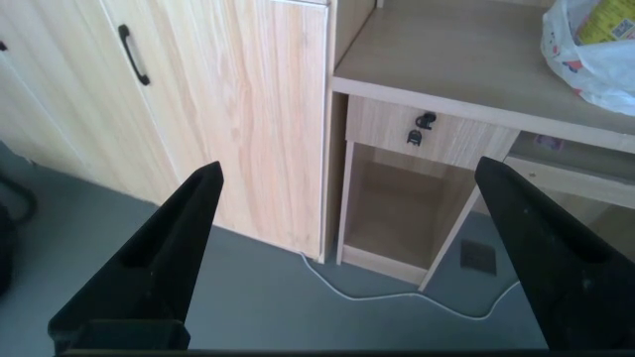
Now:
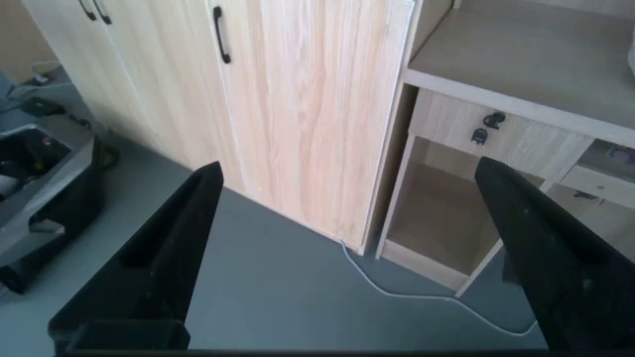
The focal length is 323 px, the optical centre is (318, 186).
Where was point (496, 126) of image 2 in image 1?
[428, 126]
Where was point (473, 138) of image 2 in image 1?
[409, 140]
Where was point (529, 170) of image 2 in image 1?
[466, 165]
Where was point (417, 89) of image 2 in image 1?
[346, 96]
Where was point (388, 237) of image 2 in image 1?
[345, 242]
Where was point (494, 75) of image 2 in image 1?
[420, 76]
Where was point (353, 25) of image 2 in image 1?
[270, 36]
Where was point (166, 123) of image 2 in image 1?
[94, 152]
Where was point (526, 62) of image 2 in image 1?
[450, 59]
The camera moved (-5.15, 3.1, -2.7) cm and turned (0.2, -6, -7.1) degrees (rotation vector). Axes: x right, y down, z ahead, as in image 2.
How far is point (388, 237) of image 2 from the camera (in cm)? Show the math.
In image 1: (345, 242)
Lens distortion: small
Without the rotation = (345, 242) rotated by (-0.2, 6, 7.1) degrees = (372, 249)
Disparity in x = 372 − 388 = -16 px
Pixels from centre = 372 − 318 = 54 px
Depth = (focal length × move right − pixels from centre × move ahead) / disparity = (323 × (-5.15) − 54 × (-2.7)) / (-16) = (-1663.45 − (-145.8)) / (-16) = -1517.65 / (-16) = 94.9 cm
